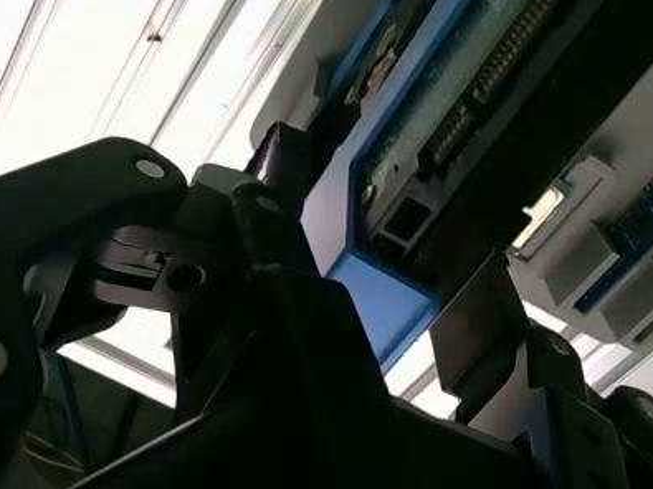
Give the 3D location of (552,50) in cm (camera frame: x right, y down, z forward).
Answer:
(3.6, -3.1, 10.4)

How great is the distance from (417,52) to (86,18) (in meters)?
0.17

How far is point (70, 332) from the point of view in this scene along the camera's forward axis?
97mm

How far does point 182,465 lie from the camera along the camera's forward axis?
0.232 feet

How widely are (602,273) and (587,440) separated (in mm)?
195

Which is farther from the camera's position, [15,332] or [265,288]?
[265,288]

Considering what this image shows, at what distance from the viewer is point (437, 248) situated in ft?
0.40

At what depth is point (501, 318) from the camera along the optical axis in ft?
0.41

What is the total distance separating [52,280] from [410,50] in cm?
9.5

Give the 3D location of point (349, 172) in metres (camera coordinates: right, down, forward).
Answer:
(0.005, -0.015, 0.142)

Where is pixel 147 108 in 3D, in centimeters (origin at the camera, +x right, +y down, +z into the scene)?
(-7.4, -5.7, 27.5)

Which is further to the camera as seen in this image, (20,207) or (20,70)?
(20,70)

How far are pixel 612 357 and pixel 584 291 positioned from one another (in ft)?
0.26

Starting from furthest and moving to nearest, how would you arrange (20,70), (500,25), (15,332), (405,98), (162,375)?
(162,375) → (20,70) → (405,98) → (500,25) → (15,332)

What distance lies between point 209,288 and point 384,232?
3.4cm

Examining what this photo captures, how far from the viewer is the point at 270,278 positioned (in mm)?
94

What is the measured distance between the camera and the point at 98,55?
0.863 ft

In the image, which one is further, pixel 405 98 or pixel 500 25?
pixel 405 98

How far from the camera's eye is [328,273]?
4.80 inches

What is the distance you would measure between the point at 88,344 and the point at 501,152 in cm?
28.5

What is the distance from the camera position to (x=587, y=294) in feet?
0.92

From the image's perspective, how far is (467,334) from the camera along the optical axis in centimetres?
13.3

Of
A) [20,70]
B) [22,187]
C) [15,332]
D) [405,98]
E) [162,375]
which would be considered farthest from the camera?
[162,375]
